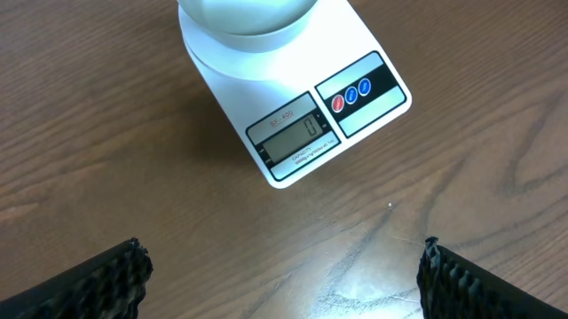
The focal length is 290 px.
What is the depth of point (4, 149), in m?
0.278
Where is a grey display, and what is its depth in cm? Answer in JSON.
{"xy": [304, 131], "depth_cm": 25.5}
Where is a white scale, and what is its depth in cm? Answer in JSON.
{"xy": [308, 94], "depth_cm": 25.7}
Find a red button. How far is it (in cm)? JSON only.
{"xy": [338, 103], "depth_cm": 25.7}
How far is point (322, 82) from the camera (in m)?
0.258
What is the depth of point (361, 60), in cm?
26.0
